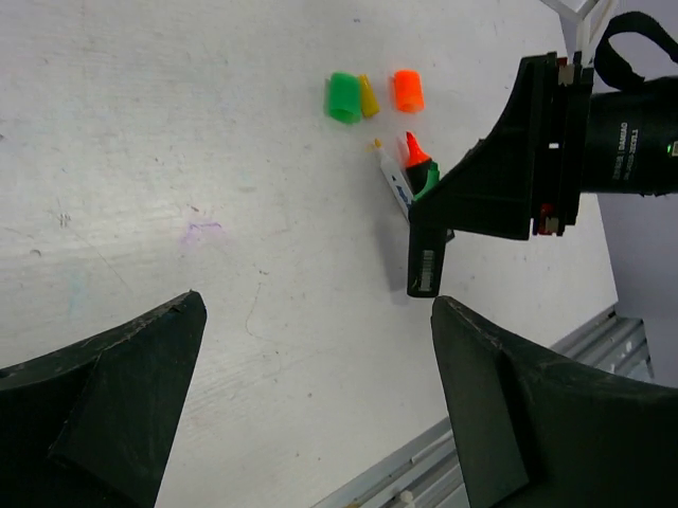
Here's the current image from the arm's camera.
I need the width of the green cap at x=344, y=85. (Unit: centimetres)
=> 2.5 centimetres
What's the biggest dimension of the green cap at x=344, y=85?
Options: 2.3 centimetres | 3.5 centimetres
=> 3.5 centimetres
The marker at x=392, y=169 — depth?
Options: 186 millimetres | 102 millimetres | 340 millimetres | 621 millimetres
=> 340 millimetres
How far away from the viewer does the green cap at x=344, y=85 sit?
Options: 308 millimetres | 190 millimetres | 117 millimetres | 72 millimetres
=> 308 millimetres
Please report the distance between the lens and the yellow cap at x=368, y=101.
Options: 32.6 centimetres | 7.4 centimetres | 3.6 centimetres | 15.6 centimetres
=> 32.6 centimetres
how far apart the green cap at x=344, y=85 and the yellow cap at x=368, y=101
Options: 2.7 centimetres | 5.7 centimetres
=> 2.7 centimetres
